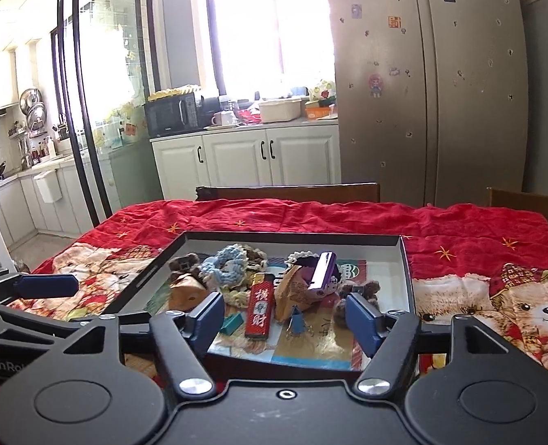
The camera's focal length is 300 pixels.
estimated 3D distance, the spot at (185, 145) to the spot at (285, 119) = 71.2 centimeters
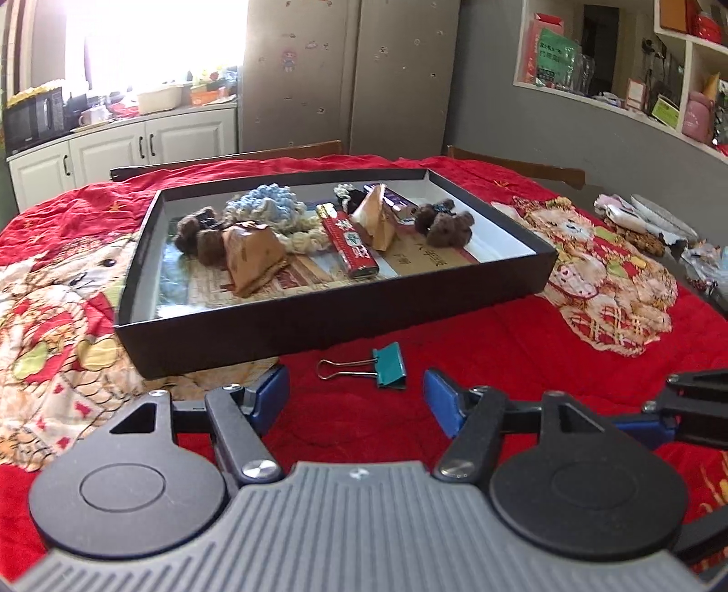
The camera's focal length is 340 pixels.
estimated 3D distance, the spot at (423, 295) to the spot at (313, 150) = 49.8 centimeters
